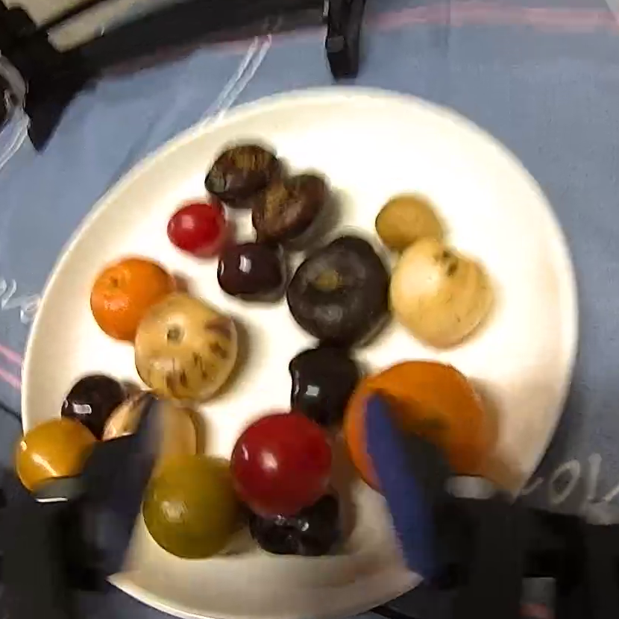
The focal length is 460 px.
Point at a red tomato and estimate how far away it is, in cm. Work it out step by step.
Pixel: (281, 458)
Opposite edges: (231, 467), (331, 460)
Span in the image = √((331 - 231)² + (467 - 460)²) = 100 px
Actual span ≈ 3.1 cm
Depth = focal length · actual span / span in the image = 460 · 3.1 / 100 = 14.3 cm
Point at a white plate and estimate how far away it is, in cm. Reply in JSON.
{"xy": [376, 145], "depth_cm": 22.1}
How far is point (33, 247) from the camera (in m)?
0.331
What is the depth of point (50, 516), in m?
0.068
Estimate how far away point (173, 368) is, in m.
0.180
